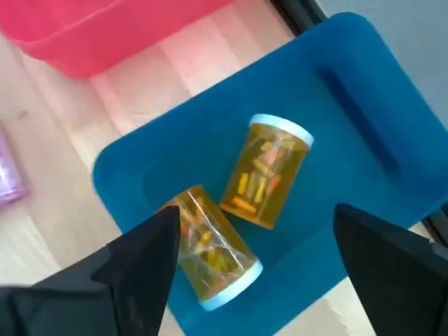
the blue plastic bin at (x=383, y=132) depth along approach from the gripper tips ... 12 centimeters
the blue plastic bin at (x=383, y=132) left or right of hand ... Right
